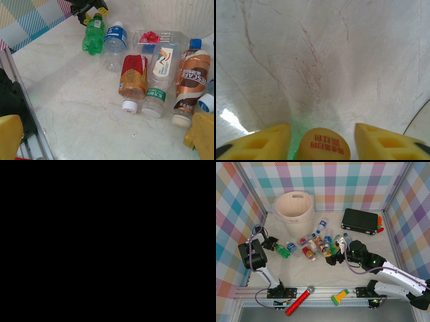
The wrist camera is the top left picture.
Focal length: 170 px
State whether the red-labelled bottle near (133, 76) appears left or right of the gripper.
Relative to the gripper, the red-labelled bottle near (133, 76) is on the right.
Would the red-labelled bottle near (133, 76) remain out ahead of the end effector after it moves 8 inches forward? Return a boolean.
True
